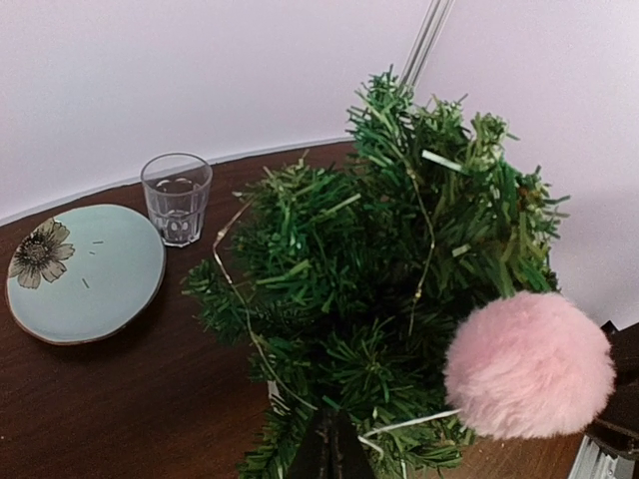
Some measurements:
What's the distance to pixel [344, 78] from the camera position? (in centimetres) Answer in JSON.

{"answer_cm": 62}

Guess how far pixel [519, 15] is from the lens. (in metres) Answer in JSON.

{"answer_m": 0.48}

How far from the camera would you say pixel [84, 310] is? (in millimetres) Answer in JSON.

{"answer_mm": 282}

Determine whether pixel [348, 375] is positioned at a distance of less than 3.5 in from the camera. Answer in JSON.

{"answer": false}

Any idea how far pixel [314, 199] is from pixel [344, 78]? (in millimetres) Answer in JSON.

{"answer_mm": 571}

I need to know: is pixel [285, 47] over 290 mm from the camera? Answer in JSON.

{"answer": true}

